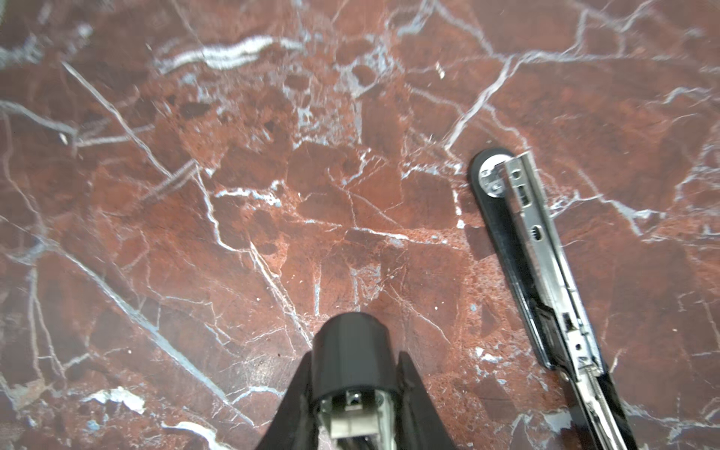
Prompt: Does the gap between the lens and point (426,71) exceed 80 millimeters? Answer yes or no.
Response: Yes

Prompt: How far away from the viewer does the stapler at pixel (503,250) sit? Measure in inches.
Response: About 7.2 inches

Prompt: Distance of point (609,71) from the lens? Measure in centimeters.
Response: About 18.7 centimeters

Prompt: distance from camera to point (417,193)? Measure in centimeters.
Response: About 19.6 centimeters

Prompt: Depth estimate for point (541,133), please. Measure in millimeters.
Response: About 190 millimeters

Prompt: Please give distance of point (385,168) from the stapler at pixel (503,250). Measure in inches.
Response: About 4.1 inches

